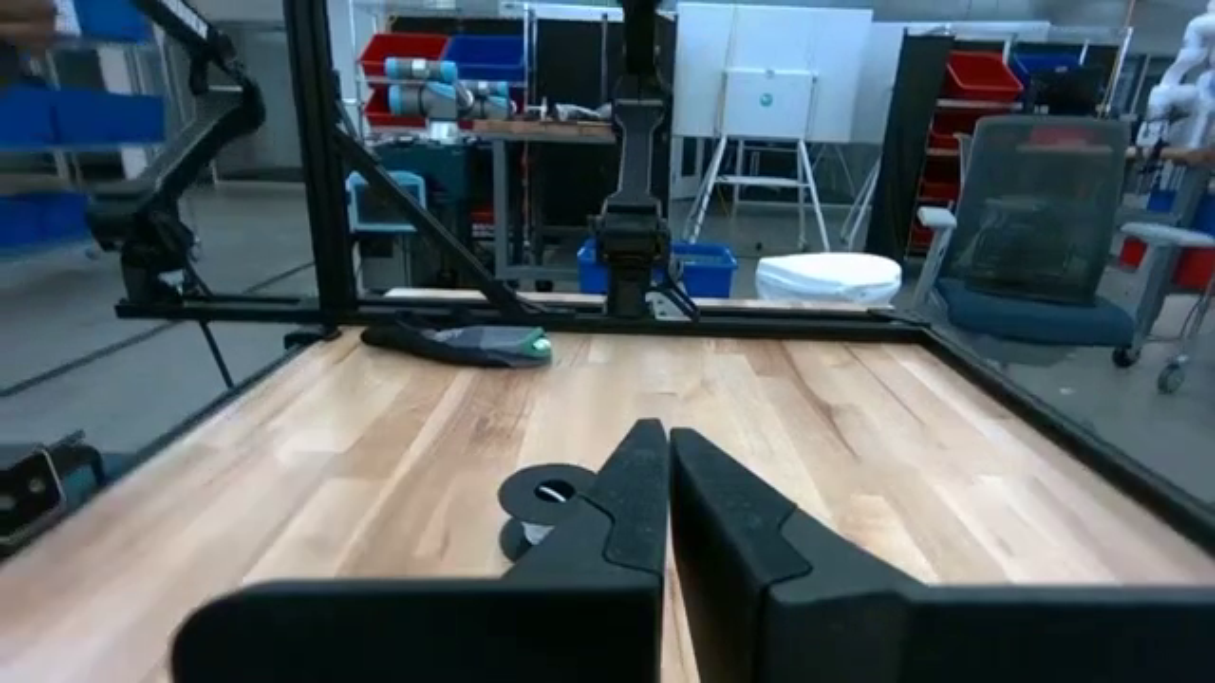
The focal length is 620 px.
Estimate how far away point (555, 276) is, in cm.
284.4
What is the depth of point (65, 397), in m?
2.248
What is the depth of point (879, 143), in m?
4.891
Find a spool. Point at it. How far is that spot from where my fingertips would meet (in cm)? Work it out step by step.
Where the fingertips would meet: at (669, 450), depth: about 10.9 cm
Spool: at (538, 492), depth: about 37.4 cm
Forward = object depth - fingertip depth = 37.4 - 10.9 = 26.5 cm
Right of the fingertips: about -5.4 cm
Down from the fingertips: about 7.1 cm
Distance = sqrt(forward^2 + right^2 + down^2) = sqrt(26.5^2 + (-5.4)^2 + 7.1^2) = 28.0 cm
